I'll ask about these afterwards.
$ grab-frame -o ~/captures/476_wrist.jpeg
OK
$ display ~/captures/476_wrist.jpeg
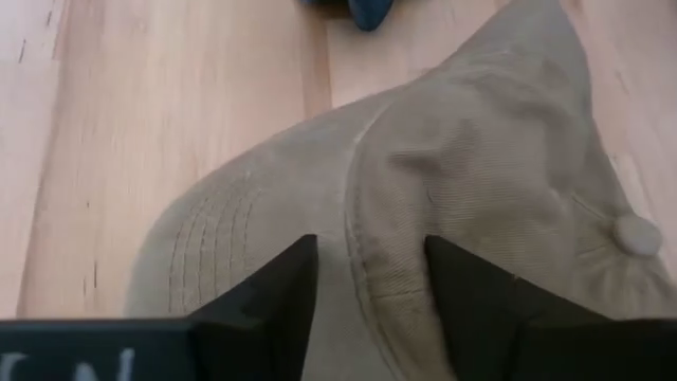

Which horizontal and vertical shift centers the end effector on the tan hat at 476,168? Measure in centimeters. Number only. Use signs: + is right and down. [3.6, -2.3]
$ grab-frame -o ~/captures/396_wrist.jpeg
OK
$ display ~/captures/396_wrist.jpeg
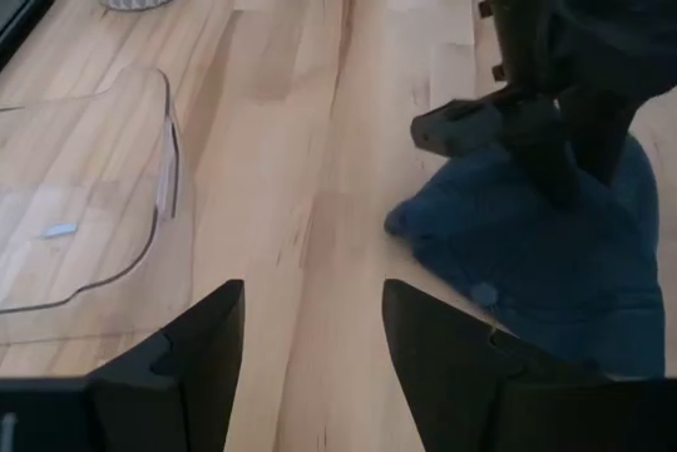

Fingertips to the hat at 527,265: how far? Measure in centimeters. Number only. 22.9
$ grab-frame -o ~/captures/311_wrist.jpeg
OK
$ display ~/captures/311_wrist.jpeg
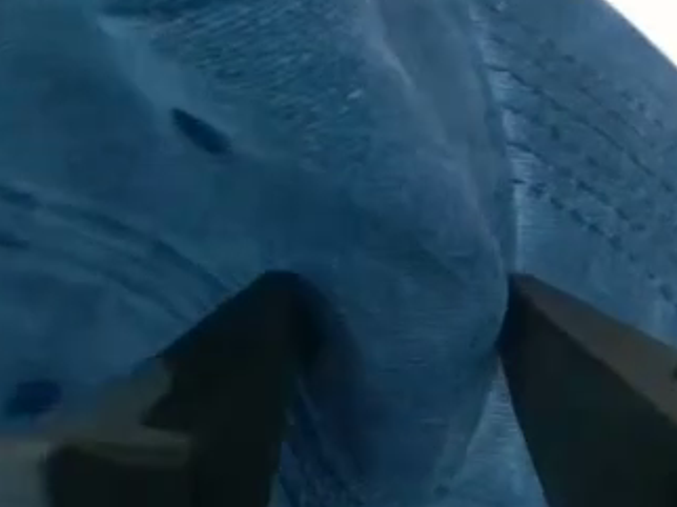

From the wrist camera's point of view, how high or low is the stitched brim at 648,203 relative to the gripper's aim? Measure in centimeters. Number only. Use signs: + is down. -1.4
